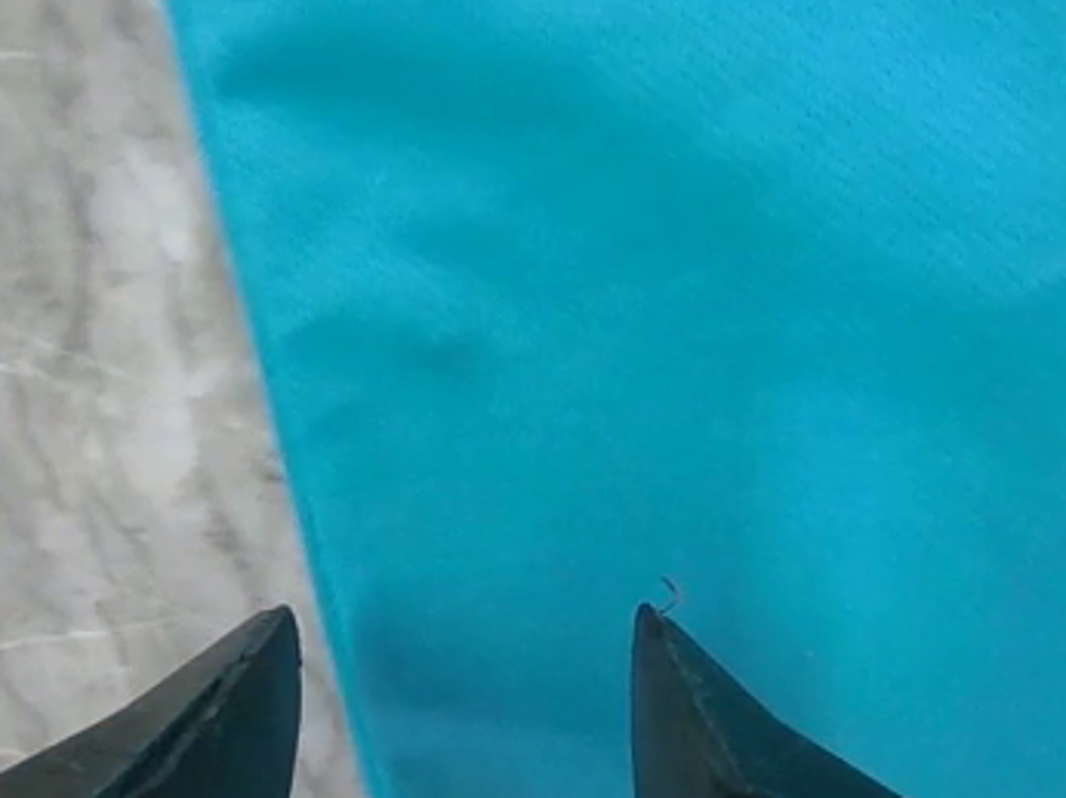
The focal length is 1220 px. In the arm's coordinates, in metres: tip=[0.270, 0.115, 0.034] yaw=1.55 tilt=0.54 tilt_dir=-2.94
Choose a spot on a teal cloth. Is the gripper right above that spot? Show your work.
Teal cloth: at (864, 198)
Going straight down, the gripper lands at: (489, 564)
Gap right in the image ≈ 0.046 m
Gap up in the image ≈ 0.052 m
Image right, in the arm's axes = (cos(yaw), sin(yaw)) = (cos(1.55), sin(1.55)) = (0.021, 1.000)
Image up, in the arm's axes = (-sin(yaw), cos(yaw)) = (-1.000, 0.021)
Move = gap right × image right + gap up × image up = 0.046 × (0.021, 1.000) + 0.052 × (-1.000, 0.021) = (-0.051, 0.047) m
Target = tip + move = (0.270, 0.115) + (-0.051, 0.047) = (0.219, 0.162) m
Distance to move = √((-0.051)² + 0.047²) = 0.069 m
Lined up (within 0.02 m)? 0.069 ≥ 0.02, so no
